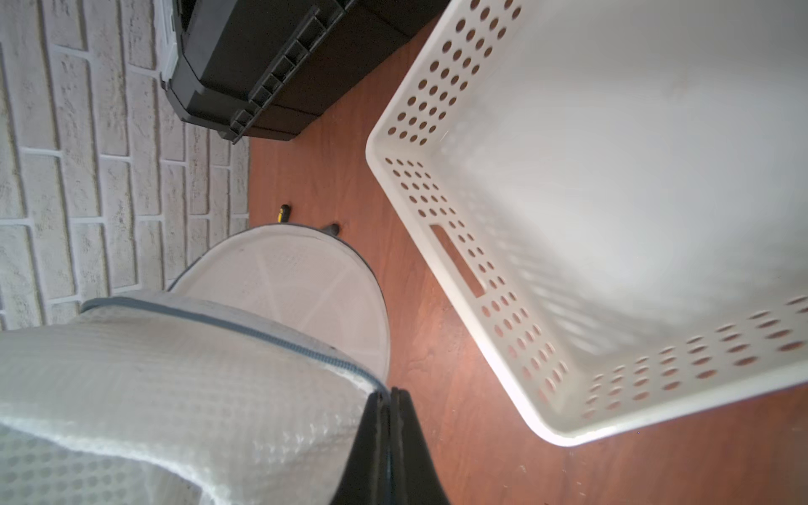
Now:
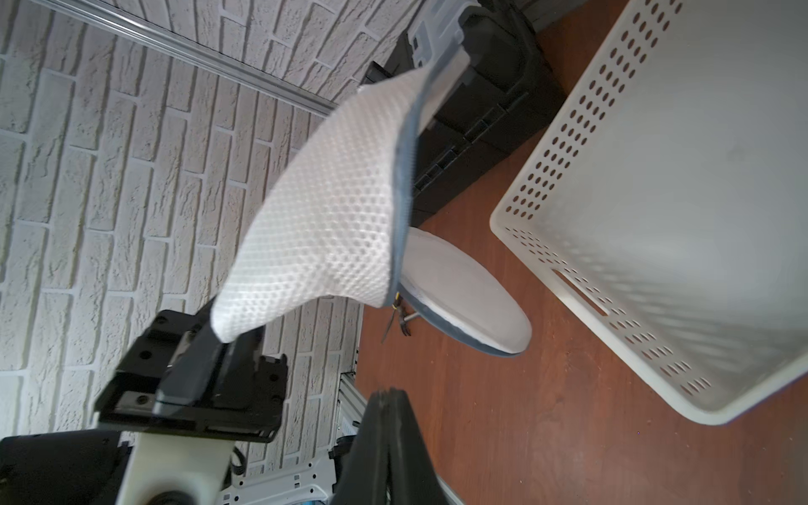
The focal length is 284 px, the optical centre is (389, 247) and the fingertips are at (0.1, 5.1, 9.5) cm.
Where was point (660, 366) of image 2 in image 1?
[521, 362]
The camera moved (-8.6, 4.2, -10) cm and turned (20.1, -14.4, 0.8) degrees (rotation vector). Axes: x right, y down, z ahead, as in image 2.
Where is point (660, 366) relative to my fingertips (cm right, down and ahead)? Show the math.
Same point in image 1: (521, 362)
Lens distortion: small
With the camera's turn undone = (521, 362) rotated by (-20.1, 14.4, -0.8) degrees = (684, 546)
Shift in y = 546 - 366 = 180 px
Pixels from centre = 546 - 247 = 299 px
Depth = (focal length * move down - pixels from centre * move ahead) / shift = (284 * 4.2 - 299 * (-10)) / 180 = (1192.8 - (-2990)) / 180 = 4182.8 / 180 = 23.2 cm
Right of the camera: about 22.3 cm
Down from the camera: about 9.1 cm
Offset = (right, down, depth) - fingertips = (22.3, 9.1, 23.2) - (0.1, 5.1, 9.5) = (22.2, 4.0, 13.7) cm
Would the fingertips close on that exact spot? no
